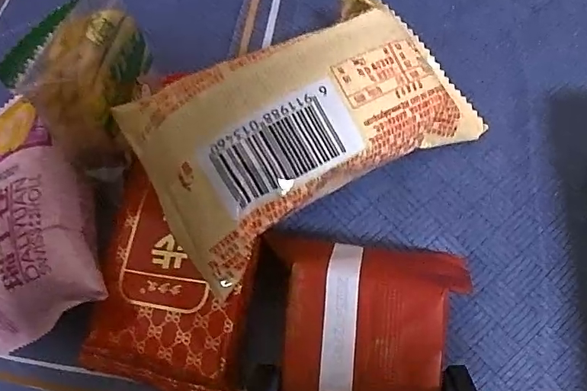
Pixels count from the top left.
[request] What's the overall length of the barcode located at column 259, row 166? Measure in cm. Roughly is fine. Reply in plain English.
[reply] The estimate for the length of the barcode located at column 259, row 166 is 3cm.
[request] Range to the barcode located at column 259, row 166? Measure in cm. Roughly is fine. Reply in plain English.
[reply] The barcode located at column 259, row 166 sits 11cm from the camera.
[request] What's the distance to the red patterned packet located at column 365, row 310 from the camera position? Measure in cm. Roughly is fine. Reply in plain English.
[reply] Looking through the camera, the red patterned packet located at column 365, row 310 is about 11cm away.
